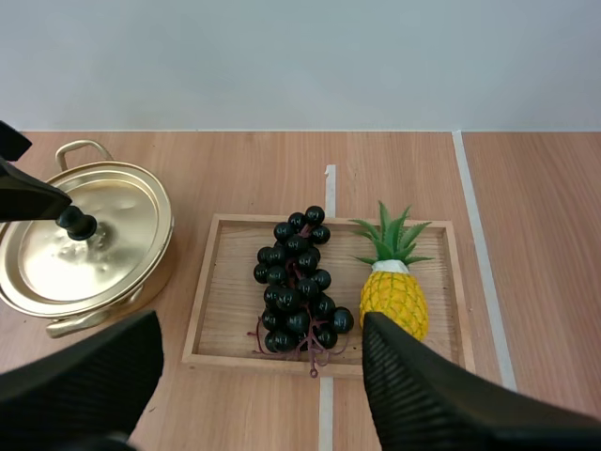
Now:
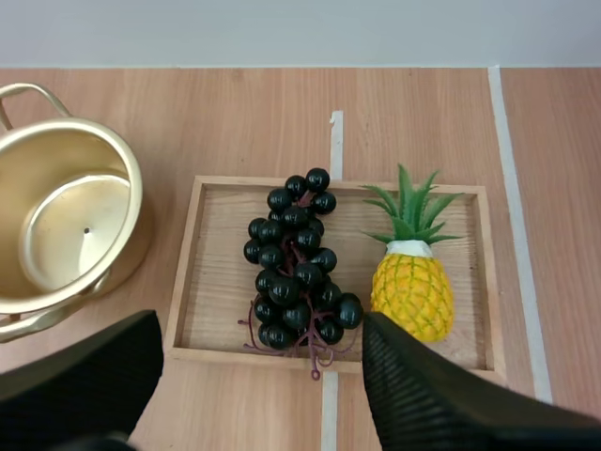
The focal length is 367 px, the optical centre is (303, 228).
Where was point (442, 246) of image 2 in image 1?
[419, 270]
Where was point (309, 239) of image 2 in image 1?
[308, 261]
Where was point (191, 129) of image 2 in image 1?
[209, 179]
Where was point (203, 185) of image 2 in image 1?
[220, 222]
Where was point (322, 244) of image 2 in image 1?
[319, 267]
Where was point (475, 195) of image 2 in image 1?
[444, 229]
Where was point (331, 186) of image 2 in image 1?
[326, 221]
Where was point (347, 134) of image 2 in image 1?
[339, 183]
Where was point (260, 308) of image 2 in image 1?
[267, 318]
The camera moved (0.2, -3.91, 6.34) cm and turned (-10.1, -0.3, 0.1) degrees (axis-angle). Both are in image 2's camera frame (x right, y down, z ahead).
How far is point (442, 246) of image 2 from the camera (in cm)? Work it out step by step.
Match in image 1: (419, 270)
Lens distortion: small
Without the rotation = (419, 270) rotated by (10.1, 0.3, -0.1) degrees = (421, 205)
Shift in y = 205 − 246 = -41 px
Pixels from centre = 205 − 228 = -23 px
Depth = (focal length × move down − pixels from centre × move ahead) ÷ shift = (367 × (-3.91) − (-23) × 6.34) ÷ (-41) = (-1434.97 − (-145.82)) ÷ (-41) = -1289.15 ÷ (-41) = 31.4 cm
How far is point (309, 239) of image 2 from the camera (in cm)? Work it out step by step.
Match in image 1: (308, 261)
Lens distortion: small
Without the rotation = (308, 261) rotated by (10.1, 0.3, -0.1) degrees = (310, 196)
Shift in y = 196 − 239 = -43 px
Pixels from centre = 196 − 228 = -32 px
Depth = (focal length × move down − pixels from centre × move ahead) ÷ shift = (367 × (-3.91) − (-32) × 6.34) ÷ (-43) = (-1434.97 − (-202.88)) ÷ (-43) = -1232.09 ÷ (-43) = 28.7 cm
